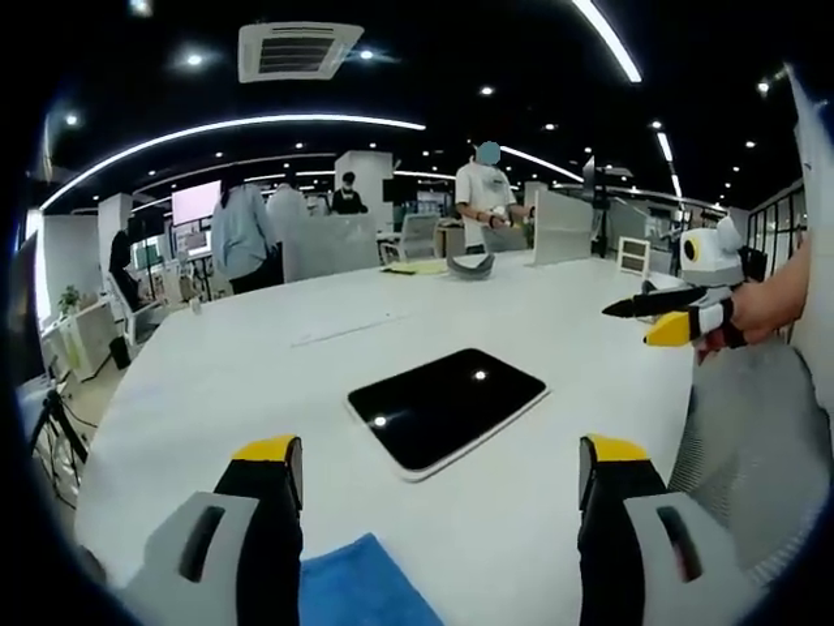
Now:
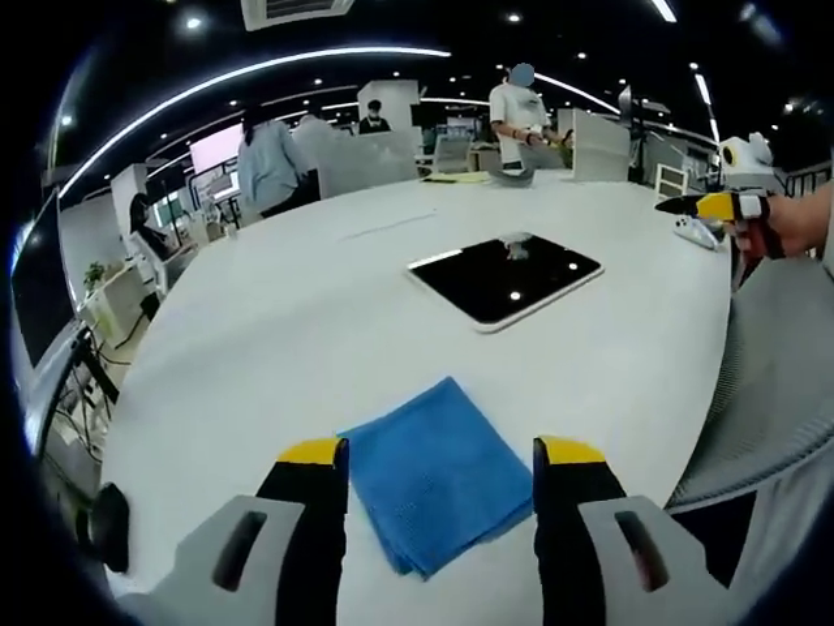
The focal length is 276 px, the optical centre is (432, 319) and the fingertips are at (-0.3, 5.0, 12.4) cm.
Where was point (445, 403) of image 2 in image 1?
[365, 558]
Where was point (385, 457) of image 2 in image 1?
[313, 595]
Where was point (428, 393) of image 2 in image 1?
[350, 547]
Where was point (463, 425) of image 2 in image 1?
[381, 581]
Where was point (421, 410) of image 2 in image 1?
[345, 561]
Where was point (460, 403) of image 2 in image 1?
[380, 559]
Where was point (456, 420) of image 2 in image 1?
[376, 575]
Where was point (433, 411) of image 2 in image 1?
[355, 564]
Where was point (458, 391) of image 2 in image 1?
[377, 548]
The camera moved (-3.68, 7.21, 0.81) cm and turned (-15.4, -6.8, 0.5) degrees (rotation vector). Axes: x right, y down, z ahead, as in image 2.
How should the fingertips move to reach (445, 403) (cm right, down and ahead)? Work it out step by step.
Same point in image 1: (365, 558)
Lens distortion: too large to triangulate
Estimated depth ~ 17.3 cm
Right of the camera ~ 0.8 cm
Down from the camera ~ 5.5 cm
From the fingertips = (right, down, depth) - fingertips = (0.8, 5.5, 17.3) - (-0.3, 5.0, 12.4) = (1.1, 0.5, 4.9) cm
Would the fingertips close on that exact spot? no
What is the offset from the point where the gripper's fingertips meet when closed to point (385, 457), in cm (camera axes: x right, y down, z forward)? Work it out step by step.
Same point in image 1: (313, 595)
Lens distortion: too large to triangulate
Estimated depth ~ 14.8 cm
Right of the camera ~ -2.8 cm
Down from the camera ~ 8.2 cm
From the fingertips = (right, down, depth) - fingertips = (-2.8, 8.2, 14.8) - (-0.3, 5.0, 12.4) = (-2.5, 3.2, 2.4) cm
Would the fingertips close on that exact spot? no
